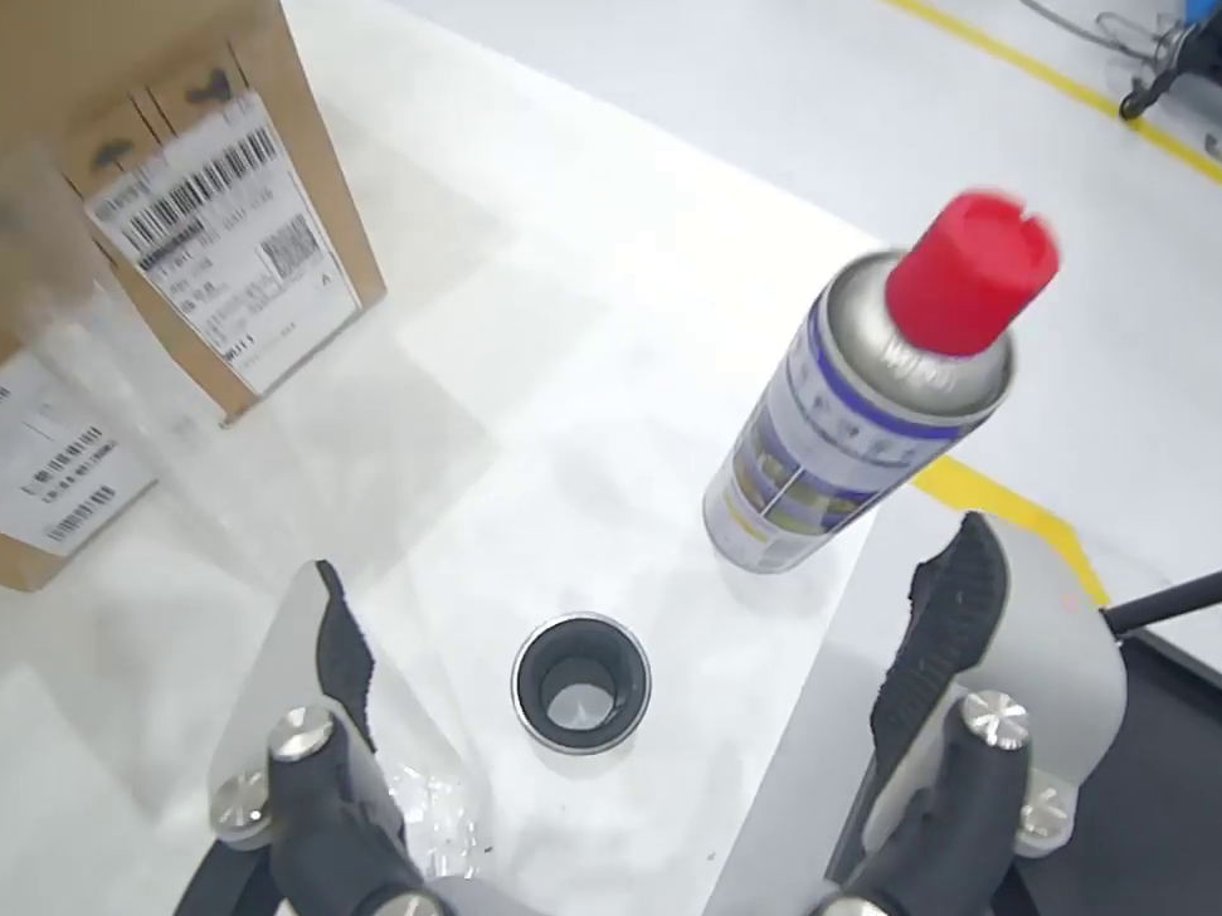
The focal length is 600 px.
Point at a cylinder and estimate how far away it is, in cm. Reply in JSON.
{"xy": [579, 682], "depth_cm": 28.4}
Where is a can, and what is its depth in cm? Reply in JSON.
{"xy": [865, 417], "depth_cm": 17.1}
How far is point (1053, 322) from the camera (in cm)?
125.5
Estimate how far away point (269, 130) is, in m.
0.221
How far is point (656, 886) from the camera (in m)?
0.259
